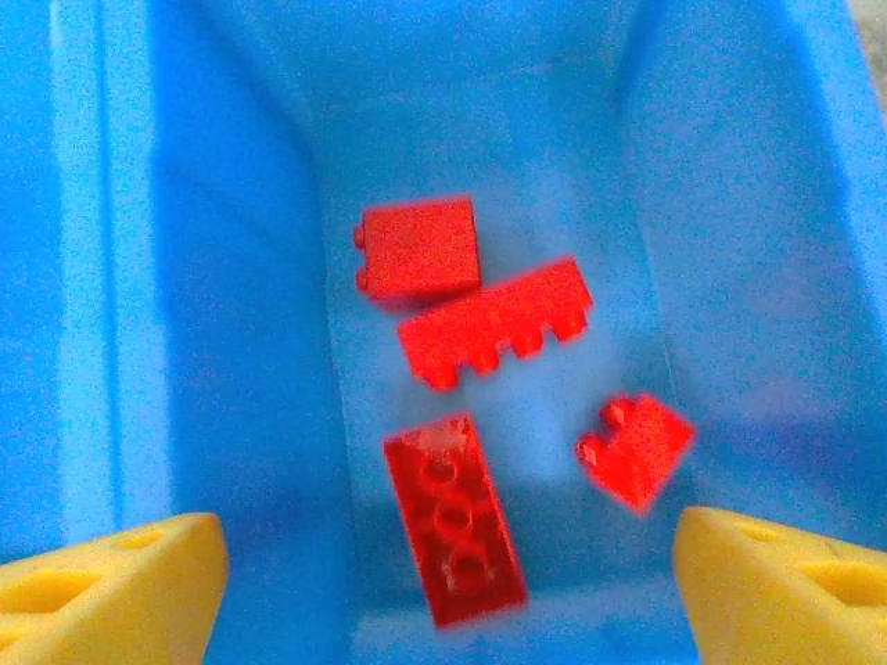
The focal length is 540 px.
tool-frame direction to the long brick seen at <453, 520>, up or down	Down.
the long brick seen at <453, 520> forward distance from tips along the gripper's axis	6.4 cm.
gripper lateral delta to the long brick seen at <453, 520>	Right: 0.2 cm.
